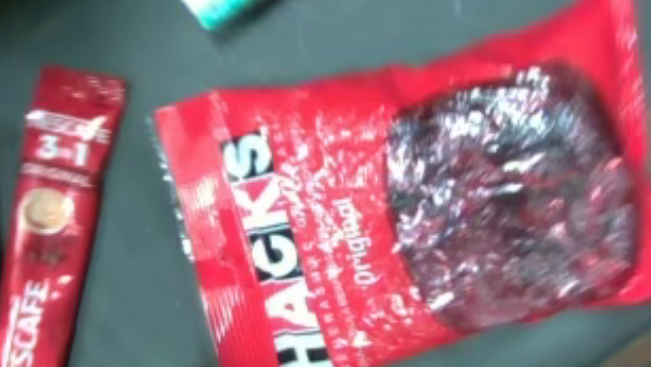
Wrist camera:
Could you tell me how far apart the point at column 26, row 185 and the point at column 121, row 26 really are (mm)? A rough figure will do. Answer in a sentence.

The distance of the point at column 26, row 185 from the point at column 121, row 26 is about 68 mm.

How far is the point at column 289, row 105 from me, looking through this camera (mm)? A rough figure will do. Answer in a sentence.

The point at column 289, row 105 has a depth from the camera of 233 mm.

How far does the camera sit from the point at column 340, row 274 (mm)? A rough figure will do. Answer in a sentence.

The range from the camera to the point at column 340, row 274 is 236 mm.

Now find how far the point at column 289, row 105 is from the point at column 287, row 81. Report lengths in mm. A rough figure will do. Answer in a sentence.

Measured point to point, the point at column 287, row 81 and the point at column 289, row 105 are 20 mm apart.

Between the point at column 567, row 60 and the point at column 548, row 249, what's the distance (mm)? A rough figure will do. Reply in plain English.

Straight-line distance, the point at column 567, row 60 to the point at column 548, row 249: 62 mm.

Say the depth of the point at column 287, row 81. Report lengths in mm. A rough figure will do. Answer in a sentence.

From the viewpoint of this photo, the point at column 287, row 81 is 250 mm away.

